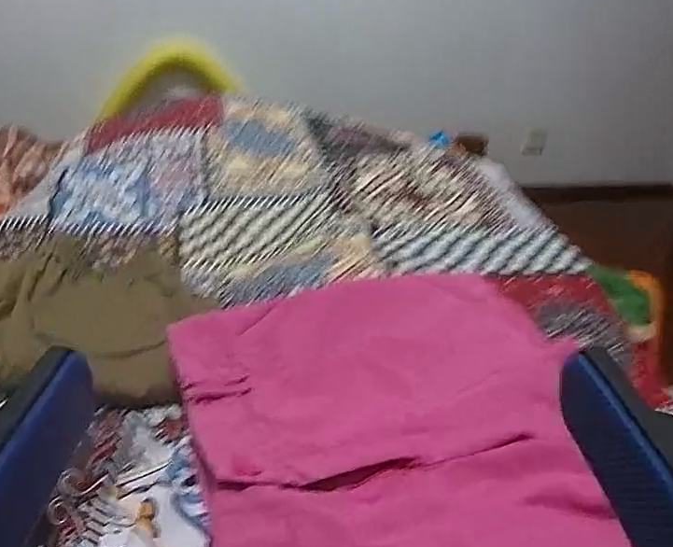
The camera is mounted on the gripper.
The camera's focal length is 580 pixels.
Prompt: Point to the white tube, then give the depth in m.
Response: I can't find the white tube in this picture.

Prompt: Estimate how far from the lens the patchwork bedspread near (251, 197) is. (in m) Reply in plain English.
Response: Looks like 0.753 m.

